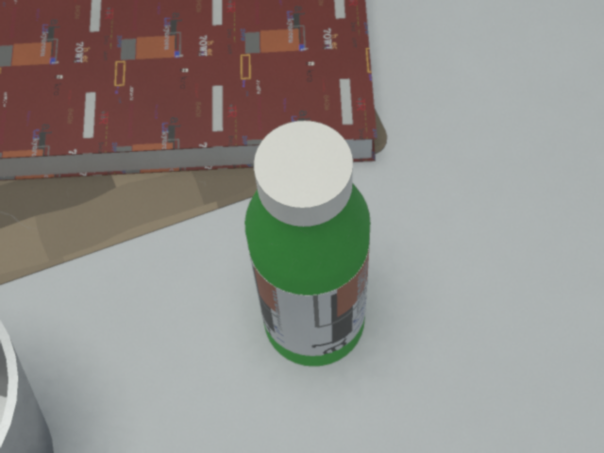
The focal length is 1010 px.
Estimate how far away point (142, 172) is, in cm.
46.1
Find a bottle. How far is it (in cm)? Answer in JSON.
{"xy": [309, 243], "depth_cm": 32.3}
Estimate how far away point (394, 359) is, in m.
0.42
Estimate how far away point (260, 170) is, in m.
0.31
